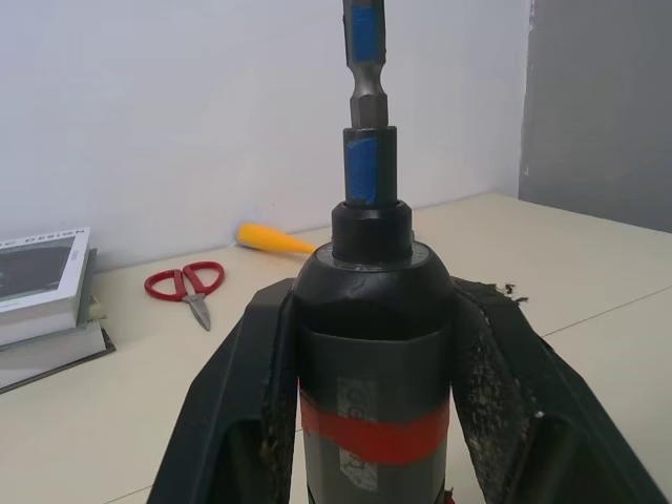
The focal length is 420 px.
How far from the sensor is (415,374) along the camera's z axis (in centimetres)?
7.9

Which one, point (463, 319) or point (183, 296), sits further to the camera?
point (183, 296)

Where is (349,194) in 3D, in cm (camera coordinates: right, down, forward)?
(0.3, -1.2, 8.4)

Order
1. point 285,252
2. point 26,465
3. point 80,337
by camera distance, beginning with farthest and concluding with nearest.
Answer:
1. point 285,252
2. point 80,337
3. point 26,465

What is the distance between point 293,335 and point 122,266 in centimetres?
53.5

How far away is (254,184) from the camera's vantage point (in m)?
0.586

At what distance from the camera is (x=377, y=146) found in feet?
0.259

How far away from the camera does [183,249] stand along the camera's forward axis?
0.572m

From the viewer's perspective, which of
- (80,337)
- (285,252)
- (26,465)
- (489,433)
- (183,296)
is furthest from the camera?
(285,252)

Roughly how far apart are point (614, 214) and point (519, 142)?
21.9 centimetres

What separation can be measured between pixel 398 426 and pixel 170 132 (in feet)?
1.727

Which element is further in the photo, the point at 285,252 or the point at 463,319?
the point at 285,252

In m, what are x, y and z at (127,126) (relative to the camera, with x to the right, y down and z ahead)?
(-0.252, -0.155, 0.500)

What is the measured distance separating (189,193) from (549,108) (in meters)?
0.612

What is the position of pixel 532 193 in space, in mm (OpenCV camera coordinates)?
(373, -114, 780)

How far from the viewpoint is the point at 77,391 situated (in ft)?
0.995

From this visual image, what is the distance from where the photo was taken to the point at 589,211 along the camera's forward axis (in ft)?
2.242

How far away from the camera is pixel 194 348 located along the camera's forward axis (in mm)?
348

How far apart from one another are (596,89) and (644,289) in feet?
1.286

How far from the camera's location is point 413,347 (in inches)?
3.04

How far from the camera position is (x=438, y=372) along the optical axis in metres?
0.083

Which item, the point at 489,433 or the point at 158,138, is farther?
the point at 158,138

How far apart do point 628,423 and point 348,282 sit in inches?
9.68
